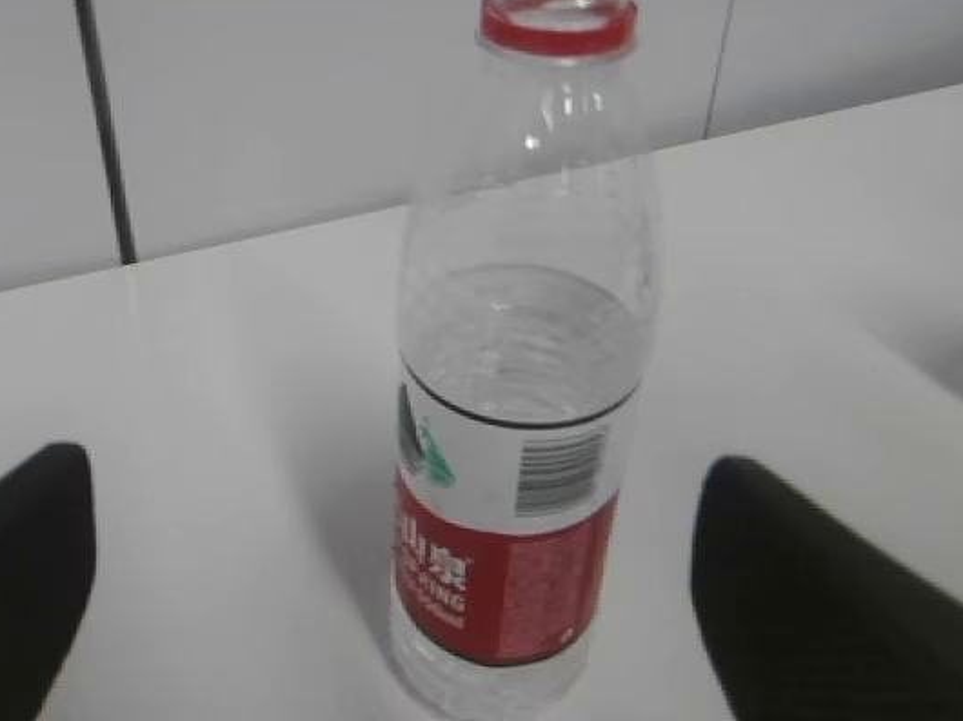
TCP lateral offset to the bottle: 27 millimeters right
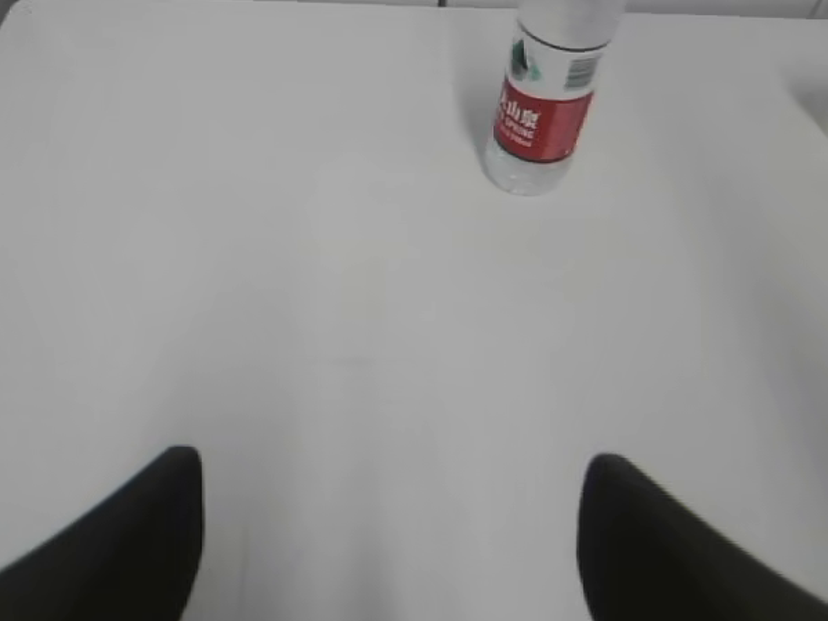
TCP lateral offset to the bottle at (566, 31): 102 millimeters right
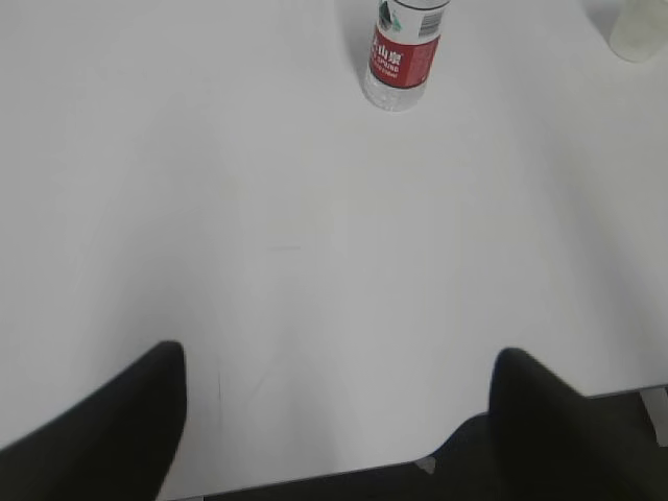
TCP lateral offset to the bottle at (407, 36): 58 millimeters right
